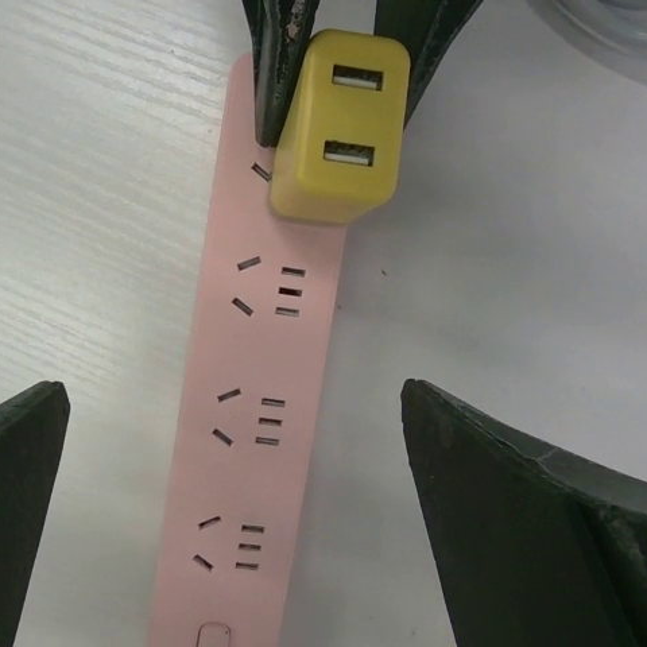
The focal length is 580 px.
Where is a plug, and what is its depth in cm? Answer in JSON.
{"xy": [341, 140], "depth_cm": 13.7}
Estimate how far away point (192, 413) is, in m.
0.19
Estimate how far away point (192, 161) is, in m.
0.21
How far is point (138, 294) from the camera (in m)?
0.21
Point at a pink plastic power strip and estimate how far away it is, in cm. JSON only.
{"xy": [270, 266], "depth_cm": 18.0}
